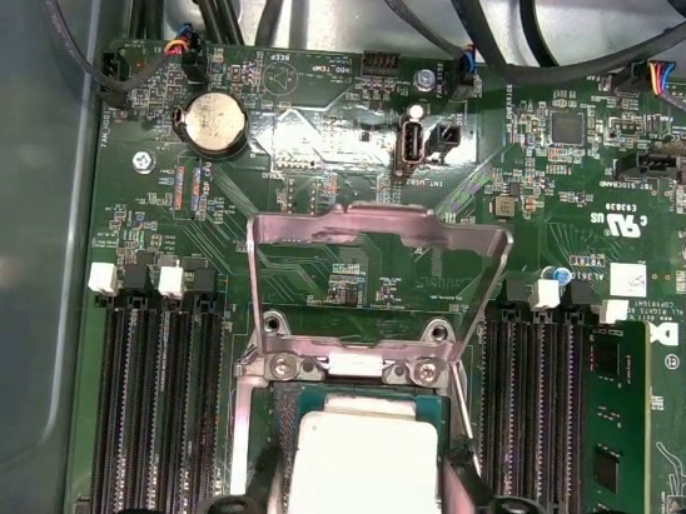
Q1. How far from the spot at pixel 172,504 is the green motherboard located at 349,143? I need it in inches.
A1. 5.2 inches

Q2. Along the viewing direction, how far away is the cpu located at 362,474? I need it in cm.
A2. 13.6 centimetres

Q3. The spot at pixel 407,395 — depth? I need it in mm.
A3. 154 millimetres

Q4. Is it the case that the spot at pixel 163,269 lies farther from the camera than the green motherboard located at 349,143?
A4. no

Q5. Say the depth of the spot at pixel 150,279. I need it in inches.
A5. 5.9 inches

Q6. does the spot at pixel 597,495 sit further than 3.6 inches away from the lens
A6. yes

